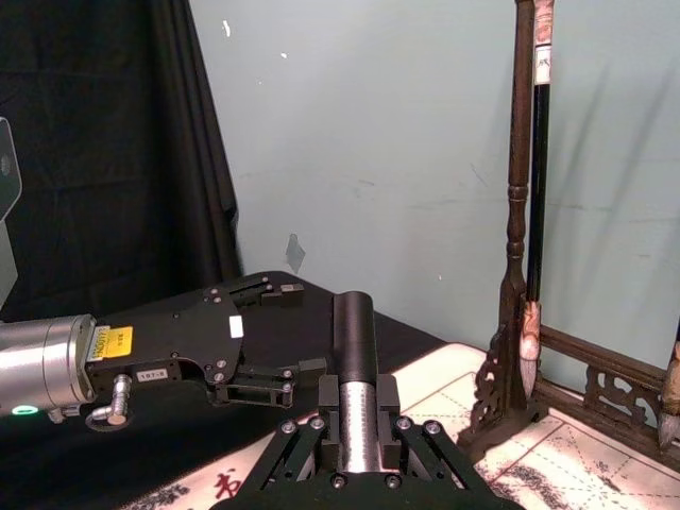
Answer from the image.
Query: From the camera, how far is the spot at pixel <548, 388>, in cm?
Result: Estimated at 30.0 cm.
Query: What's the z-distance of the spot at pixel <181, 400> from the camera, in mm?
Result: That's 423 mm.
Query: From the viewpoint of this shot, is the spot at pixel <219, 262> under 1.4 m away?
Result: Yes
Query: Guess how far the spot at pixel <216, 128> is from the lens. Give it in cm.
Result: About 86.8 cm.
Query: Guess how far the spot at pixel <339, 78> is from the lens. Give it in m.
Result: Maybe 0.549 m.
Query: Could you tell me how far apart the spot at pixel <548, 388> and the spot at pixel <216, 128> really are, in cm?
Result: Roughly 78.5 cm.
